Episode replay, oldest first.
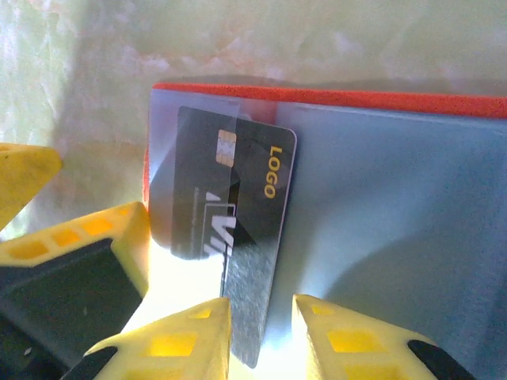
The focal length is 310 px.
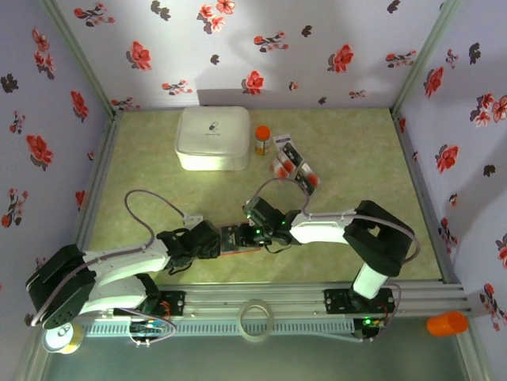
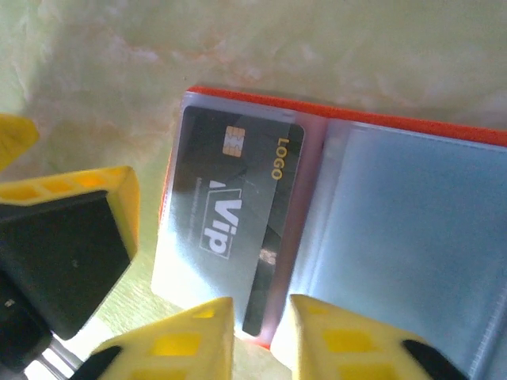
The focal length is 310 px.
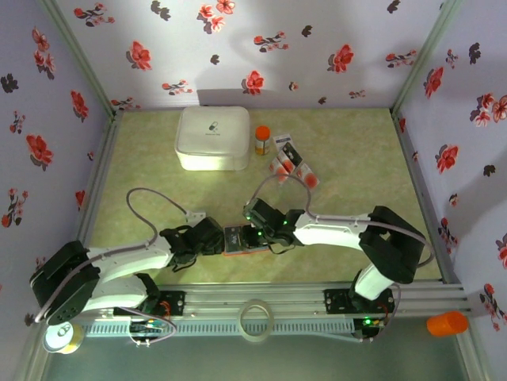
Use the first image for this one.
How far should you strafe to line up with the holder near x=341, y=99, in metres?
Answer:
Right by 0.023 meters.
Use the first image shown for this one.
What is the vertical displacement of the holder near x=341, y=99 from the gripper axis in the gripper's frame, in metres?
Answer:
Up by 0.059 meters.
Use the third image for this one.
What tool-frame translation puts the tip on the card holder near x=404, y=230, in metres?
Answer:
Right by 0.045 meters, then up by 0.021 meters, then forward by 0.013 meters.
